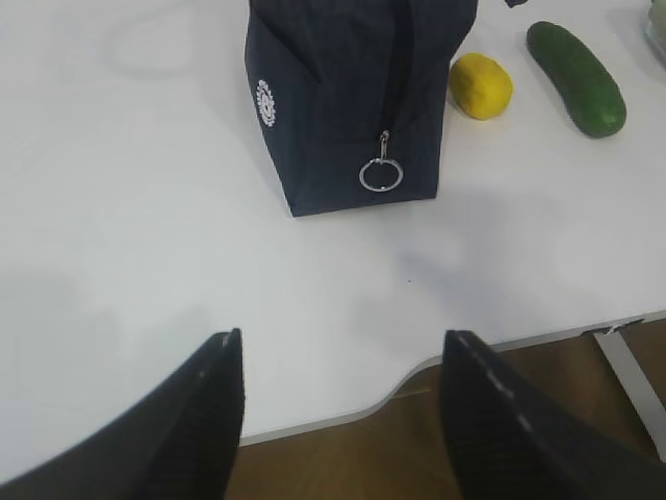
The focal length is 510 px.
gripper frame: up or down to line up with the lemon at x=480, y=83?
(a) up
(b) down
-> a
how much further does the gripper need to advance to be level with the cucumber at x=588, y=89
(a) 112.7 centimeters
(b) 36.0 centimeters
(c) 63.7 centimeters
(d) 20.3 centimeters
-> b
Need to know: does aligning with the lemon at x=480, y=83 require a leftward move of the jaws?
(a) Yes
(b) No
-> b
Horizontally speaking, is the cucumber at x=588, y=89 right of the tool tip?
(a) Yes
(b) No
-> a
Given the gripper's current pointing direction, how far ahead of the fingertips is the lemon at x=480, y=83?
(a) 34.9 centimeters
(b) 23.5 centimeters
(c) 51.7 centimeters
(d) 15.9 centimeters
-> a
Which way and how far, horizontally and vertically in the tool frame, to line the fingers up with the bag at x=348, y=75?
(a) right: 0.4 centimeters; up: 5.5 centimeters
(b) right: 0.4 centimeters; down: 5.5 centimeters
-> a
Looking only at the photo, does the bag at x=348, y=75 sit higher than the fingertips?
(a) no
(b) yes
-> b
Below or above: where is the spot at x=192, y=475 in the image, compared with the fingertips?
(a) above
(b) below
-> b
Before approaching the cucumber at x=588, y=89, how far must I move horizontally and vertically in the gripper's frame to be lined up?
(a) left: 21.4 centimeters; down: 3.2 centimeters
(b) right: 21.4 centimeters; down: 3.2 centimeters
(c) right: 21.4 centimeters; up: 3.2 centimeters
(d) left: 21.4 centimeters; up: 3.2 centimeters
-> c
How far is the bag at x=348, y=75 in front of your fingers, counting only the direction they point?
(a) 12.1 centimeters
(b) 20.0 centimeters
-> b
